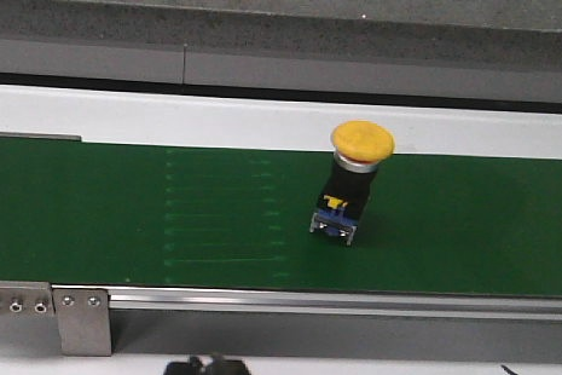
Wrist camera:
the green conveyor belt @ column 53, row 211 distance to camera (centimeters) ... 40.6
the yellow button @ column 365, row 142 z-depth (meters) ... 0.356
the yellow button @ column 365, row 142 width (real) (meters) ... 0.036
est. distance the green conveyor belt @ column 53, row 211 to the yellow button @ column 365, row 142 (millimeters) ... 209
